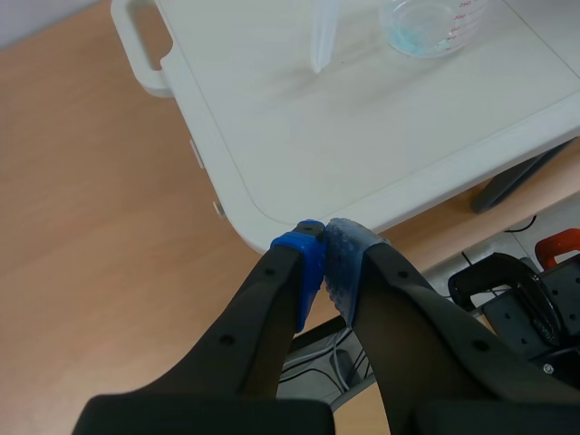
Could you work out the distance between the point at (552, 320) and the point at (188, 193)? Use centimeters. Just the number. -> 48.5
What depth would a depth sensor at the camera report for the point at (453, 330)? Use centimeters. Just the number. -> 6.9
What distance is the point at (552, 320) from the camera at? Use centimeters. Just the number. -> 37.8
Let me know whether the point at (508, 165) is farther from the camera than 58 centimetres. (Y/N) -> N
For this image, determine the depth of the point at (149, 352). Use centimeters. Just the number. -> 47.0
